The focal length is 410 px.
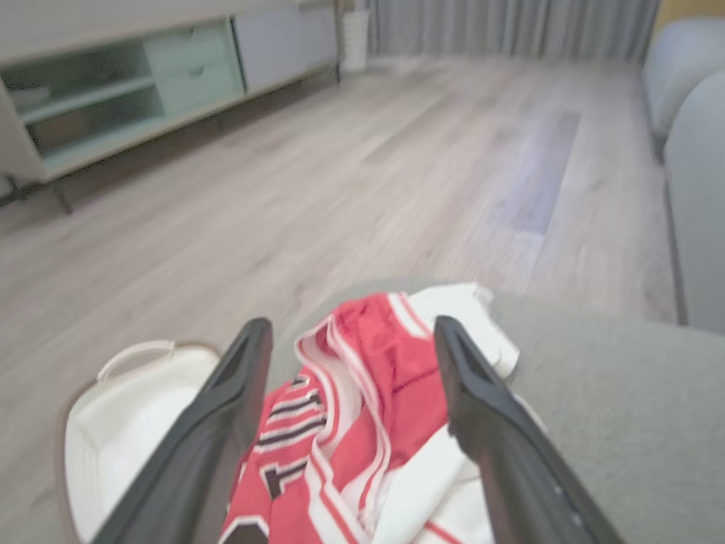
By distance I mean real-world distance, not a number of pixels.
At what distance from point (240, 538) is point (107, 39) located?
1772mm

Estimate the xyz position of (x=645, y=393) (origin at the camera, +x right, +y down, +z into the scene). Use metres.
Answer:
(0.182, 0.079, 0.262)

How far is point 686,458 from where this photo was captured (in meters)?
0.221

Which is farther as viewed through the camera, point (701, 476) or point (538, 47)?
point (538, 47)

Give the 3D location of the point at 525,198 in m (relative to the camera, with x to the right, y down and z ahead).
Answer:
(0.512, -0.230, 1.320)

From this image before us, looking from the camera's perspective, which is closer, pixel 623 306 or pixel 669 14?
pixel 623 306

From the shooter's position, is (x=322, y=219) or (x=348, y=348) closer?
(x=348, y=348)

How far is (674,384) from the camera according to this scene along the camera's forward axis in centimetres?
26.6

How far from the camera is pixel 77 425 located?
560 millimetres

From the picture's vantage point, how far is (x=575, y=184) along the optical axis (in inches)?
54.23

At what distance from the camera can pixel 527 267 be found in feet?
3.355

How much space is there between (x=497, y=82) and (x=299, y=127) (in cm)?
130.3

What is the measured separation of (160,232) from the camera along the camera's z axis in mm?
1289

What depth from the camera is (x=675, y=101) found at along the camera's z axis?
136.2 centimetres

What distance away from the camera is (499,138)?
69.41 inches

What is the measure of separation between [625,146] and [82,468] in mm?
1929

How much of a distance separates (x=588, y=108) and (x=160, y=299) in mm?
2063
